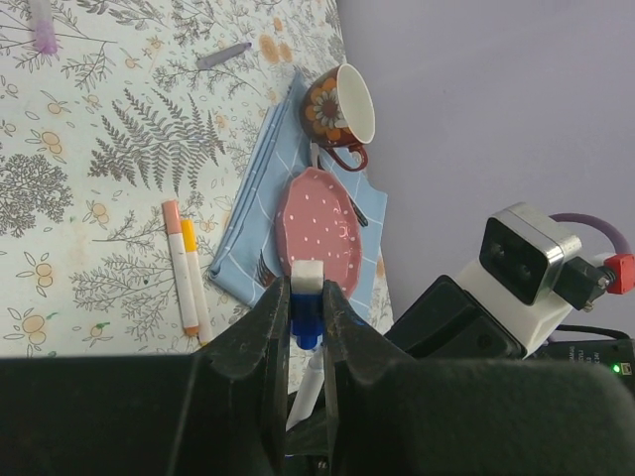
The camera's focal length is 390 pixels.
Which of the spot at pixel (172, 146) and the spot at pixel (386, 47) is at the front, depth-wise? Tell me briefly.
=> The spot at pixel (172, 146), by the look of it.
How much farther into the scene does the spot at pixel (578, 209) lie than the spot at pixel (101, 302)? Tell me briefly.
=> My estimate is 0.311 m.
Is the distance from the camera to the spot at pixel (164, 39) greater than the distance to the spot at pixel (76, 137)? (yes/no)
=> yes
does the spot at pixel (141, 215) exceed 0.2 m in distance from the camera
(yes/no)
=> yes
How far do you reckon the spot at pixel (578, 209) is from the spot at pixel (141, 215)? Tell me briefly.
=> Straight line: 0.632 m.
